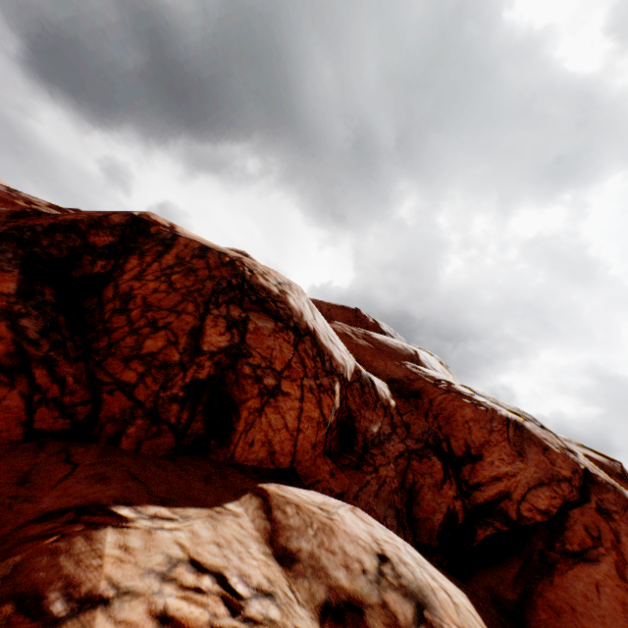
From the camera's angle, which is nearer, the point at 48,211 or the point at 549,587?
the point at 48,211

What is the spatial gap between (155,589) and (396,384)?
46.5 ft

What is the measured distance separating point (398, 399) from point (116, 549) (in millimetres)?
12794

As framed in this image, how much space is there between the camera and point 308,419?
949 cm

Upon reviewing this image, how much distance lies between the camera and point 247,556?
537 cm

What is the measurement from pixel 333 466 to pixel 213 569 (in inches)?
236

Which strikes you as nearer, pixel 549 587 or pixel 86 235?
pixel 86 235

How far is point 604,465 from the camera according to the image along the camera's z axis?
21766 mm

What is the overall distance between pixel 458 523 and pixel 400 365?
25.9 ft

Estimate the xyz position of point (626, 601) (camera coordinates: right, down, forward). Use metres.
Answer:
(11.80, 10.83, 11.85)

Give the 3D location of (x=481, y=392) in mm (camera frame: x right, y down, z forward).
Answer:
(9974, 4709, 18719)

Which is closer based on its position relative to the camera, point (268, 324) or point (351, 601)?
point (351, 601)

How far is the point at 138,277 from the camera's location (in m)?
8.76

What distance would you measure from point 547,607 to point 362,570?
11835 millimetres

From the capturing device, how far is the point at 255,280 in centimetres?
975

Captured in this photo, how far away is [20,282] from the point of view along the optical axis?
7277 mm

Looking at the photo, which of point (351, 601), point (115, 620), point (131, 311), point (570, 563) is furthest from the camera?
point (570, 563)

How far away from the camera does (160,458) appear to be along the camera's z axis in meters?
6.80

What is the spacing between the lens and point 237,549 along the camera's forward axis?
17.7ft

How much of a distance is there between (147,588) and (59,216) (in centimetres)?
1022

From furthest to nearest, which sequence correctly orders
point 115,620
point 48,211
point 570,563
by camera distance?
point 570,563, point 48,211, point 115,620

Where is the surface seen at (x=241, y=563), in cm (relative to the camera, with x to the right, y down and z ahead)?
(-119, 411, 516)

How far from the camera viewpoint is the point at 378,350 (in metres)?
19.7
